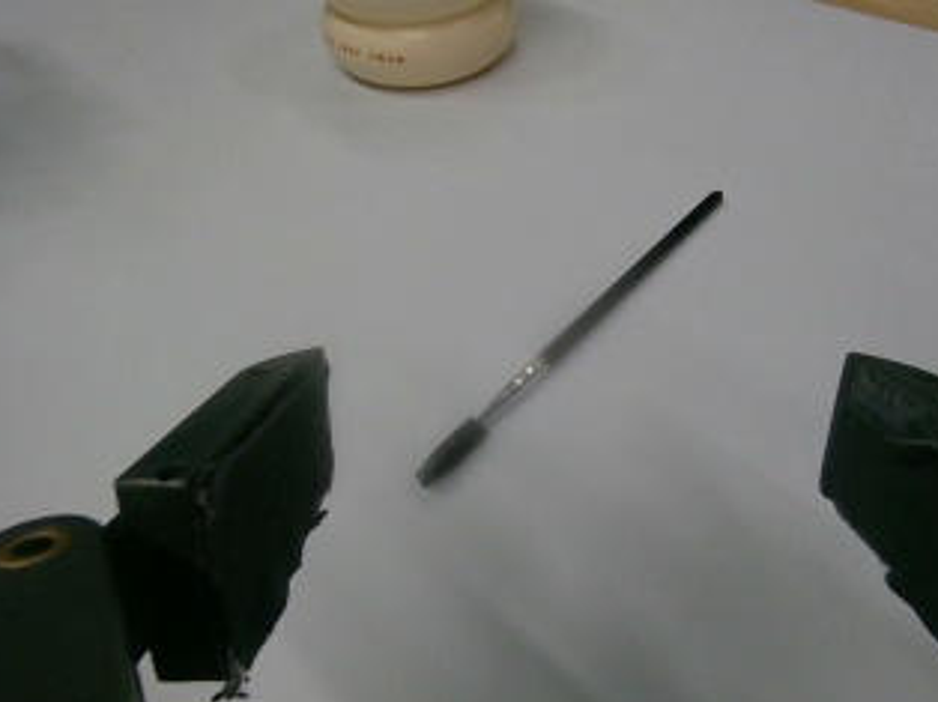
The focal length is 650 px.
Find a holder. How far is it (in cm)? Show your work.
Location: (422, 40)
Edges: (327, 44), (512, 44)
Size in pixels = 512 - 327 = 185 px
Physical size: about 9.4 cm
Distance from the camera = focal length * physical size / size in pixels = 650 * 9.4 / 185 = 33.0 cm
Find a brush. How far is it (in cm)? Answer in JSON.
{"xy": [584, 318], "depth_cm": 22.6}
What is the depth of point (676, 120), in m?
0.304
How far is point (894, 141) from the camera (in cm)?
28.6
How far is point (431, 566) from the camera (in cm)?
17.5
